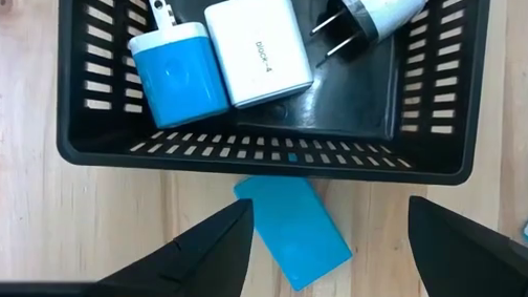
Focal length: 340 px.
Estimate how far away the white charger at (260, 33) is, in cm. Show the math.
Physical size ≈ 3.7 cm
Edges: (215, 47), (297, 23)
Size in the image = √((297 − 215)² + (47 − 23)²) = 85 px
Distance from the camera = focal length × physical size ÷ size in the image = 340 × 3.7 ÷ 85 = 14.8 cm
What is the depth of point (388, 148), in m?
0.172
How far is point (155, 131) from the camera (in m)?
0.160
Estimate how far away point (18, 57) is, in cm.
16.3
